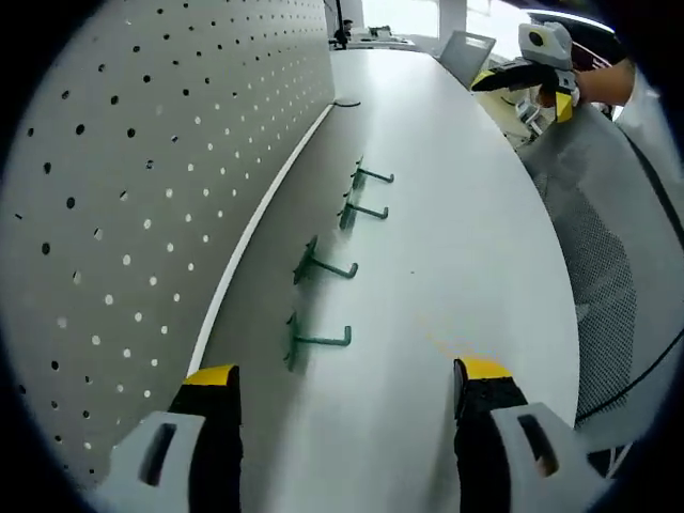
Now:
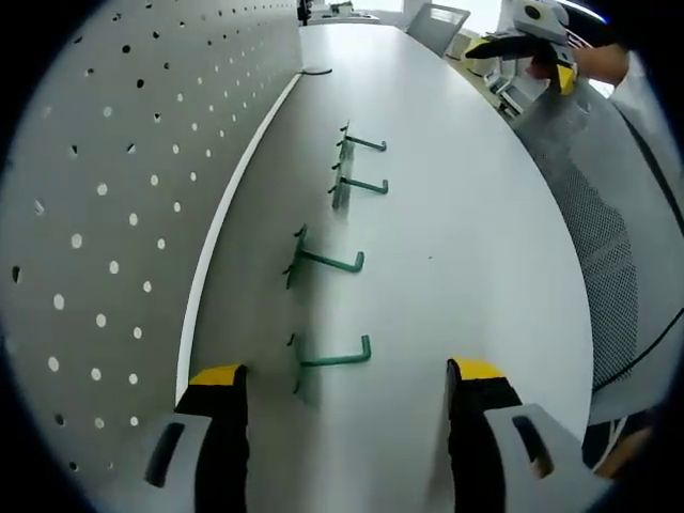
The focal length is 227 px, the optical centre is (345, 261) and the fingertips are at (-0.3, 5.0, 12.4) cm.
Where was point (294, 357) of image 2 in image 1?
[290, 333]
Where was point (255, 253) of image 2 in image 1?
[274, 256]
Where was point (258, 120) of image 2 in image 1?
[288, 150]
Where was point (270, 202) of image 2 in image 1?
[291, 219]
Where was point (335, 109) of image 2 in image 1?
[356, 142]
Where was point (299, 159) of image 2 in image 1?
[319, 186]
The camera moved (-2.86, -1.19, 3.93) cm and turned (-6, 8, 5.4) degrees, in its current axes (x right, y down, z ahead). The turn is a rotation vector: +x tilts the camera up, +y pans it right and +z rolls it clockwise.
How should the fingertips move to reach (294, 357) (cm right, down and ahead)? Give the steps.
Match in image 1: (290, 333)
Lens distortion: small
Without the rotation = (290, 333) rotated by (6, -8, -5.4) degrees = (263, 316)
Disparity in y = 316 - 357 = -41 px
Pixels from centre = 316 - 261 = 55 px
Depth = (focal length * move down - pixels from centre * move ahead) / disparity = (227 * (-1.19) - 55 * 3.93) / (-41) = (-270.13 - 216.15) / (-41) = -486.28 / (-41) = 11.9 cm
Right of the camera ≈ -2.9 cm
Down from the camera ≈ 5.5 cm
Offset = (right, down, depth) - fingertips = (-2.9, 5.5, 11.9) - (-0.3, 5.0, 12.4) = (-2.6, 0.5, -0.5) cm
Between the fingers? maybe
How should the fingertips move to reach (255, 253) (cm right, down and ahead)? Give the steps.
Match in image 1: (274, 256)
Lens distortion: too large to triangulate
Depth by eye ≈ 15.0 cm
Right of the camera ≈ -6.2 cm
Down from the camera ≈ -0.5 cm
Offset = (right, down, depth) - fingertips = (-6.2, -0.5, 15.0) - (-0.3, 5.0, 12.4) = (-5.9, -5.5, 2.6) cm
Between the fingers? no
